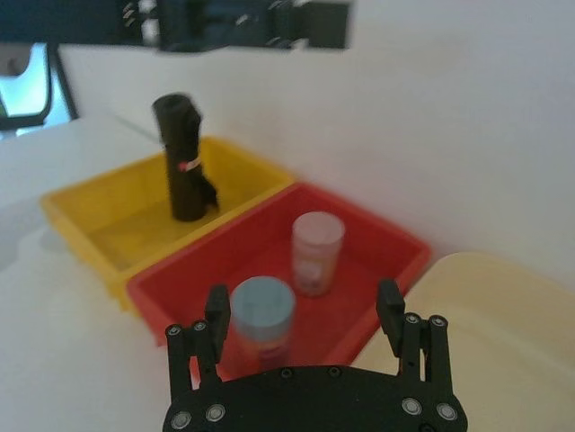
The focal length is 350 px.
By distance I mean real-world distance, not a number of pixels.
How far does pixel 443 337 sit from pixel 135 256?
369mm

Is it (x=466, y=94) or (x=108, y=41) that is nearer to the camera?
(x=108, y=41)

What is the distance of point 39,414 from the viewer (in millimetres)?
286

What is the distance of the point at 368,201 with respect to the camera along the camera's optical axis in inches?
16.56

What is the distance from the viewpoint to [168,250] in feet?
1.08

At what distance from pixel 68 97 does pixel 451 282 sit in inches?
34.05

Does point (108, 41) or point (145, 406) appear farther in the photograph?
point (145, 406)

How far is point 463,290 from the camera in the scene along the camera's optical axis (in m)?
0.36

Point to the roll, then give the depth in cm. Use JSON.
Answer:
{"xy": [182, 153], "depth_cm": 40.4}

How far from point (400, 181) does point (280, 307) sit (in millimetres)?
202

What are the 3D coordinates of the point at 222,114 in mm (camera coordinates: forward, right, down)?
(516, -98, -148)

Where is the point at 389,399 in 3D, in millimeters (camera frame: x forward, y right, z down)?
(99, 28, 52)

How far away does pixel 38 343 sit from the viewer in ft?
1.08

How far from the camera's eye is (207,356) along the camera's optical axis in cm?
13.6

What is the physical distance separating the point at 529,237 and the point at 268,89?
12.95 inches

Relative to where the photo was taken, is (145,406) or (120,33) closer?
(120,33)

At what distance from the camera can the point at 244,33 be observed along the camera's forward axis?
14.0 cm

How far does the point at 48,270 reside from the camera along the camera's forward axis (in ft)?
1.30
